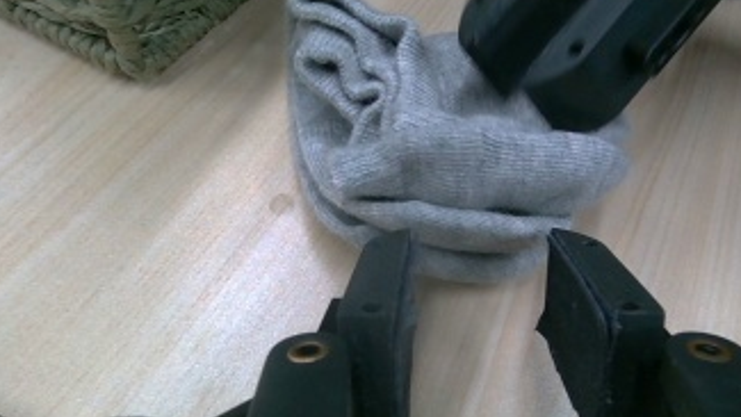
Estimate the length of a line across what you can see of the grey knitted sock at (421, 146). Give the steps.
Real size ≈ 7.1 cm
Edges: (289, 85), (571, 216)
Size in the image = √((571 − 289)² + (216 − 85)²) = 311 px
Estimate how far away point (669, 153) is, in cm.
16.8
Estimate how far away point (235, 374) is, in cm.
10.6
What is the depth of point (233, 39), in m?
0.149
